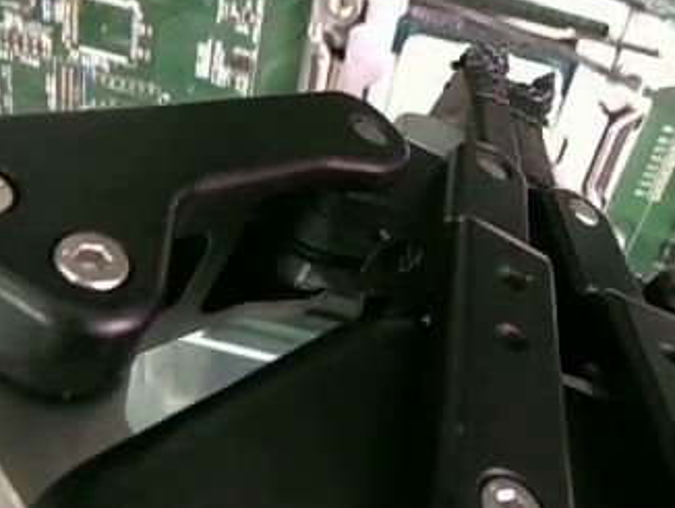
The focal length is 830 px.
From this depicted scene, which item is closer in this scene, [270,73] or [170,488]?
[170,488]

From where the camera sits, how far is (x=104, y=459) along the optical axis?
6.6cm

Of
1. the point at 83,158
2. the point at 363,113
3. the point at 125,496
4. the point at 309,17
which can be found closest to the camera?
the point at 125,496

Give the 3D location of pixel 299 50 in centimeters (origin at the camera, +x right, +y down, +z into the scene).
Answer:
(-0.9, -5.0, 20.0)

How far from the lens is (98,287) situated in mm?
73

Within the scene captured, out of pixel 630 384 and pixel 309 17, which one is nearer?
pixel 630 384

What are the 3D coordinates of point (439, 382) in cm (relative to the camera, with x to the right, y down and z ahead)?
(0.9, 1.1, 7.4)

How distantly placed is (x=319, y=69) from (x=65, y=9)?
0.216 feet

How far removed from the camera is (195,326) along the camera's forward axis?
102mm

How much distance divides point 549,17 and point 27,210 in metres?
0.137

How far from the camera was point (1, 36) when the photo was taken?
214 mm

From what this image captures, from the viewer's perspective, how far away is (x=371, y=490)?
2.76 inches

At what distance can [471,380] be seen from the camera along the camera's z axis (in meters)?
0.074

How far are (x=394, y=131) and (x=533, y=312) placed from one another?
39mm

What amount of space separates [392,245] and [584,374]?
30 millimetres

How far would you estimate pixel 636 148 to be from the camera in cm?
19.8

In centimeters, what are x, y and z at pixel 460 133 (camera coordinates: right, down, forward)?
(2.1, -2.0, 13.6)

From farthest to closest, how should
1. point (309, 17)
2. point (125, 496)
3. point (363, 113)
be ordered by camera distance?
point (309, 17) > point (363, 113) > point (125, 496)

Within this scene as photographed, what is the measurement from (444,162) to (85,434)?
0.067m

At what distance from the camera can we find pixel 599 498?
0.079 m

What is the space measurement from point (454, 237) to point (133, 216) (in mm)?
36

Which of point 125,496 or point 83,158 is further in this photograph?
point 83,158

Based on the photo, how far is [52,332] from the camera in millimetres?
70
